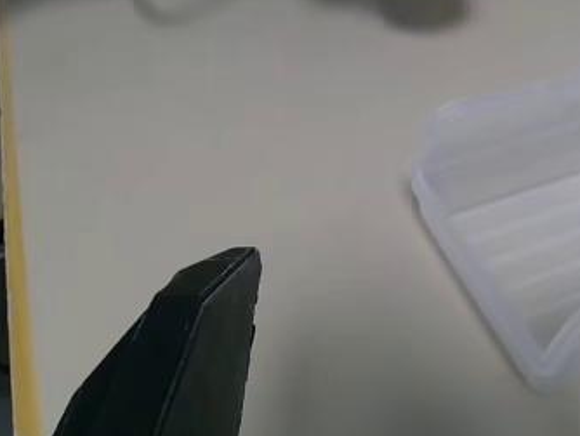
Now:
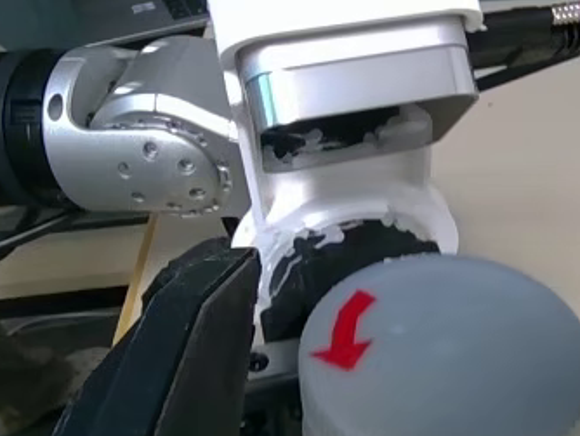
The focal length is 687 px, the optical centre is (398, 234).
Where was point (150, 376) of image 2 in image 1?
on the gripper
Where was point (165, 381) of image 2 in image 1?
on the gripper
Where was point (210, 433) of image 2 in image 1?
on the gripper
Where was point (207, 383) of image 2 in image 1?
on the gripper
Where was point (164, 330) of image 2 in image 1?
on the gripper
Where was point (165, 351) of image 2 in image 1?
on the gripper
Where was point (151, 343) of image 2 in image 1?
on the gripper
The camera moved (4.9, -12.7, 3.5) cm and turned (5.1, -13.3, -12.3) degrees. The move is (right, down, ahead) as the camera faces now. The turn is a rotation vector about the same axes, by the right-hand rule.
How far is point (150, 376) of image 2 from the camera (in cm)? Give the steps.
Match in image 1: it moves with the camera, so can't triangulate
Depth ≈ 8.2 cm
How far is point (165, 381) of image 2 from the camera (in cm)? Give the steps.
Match in image 1: it moves with the camera, so can't triangulate
Depth ≈ 8.1 cm
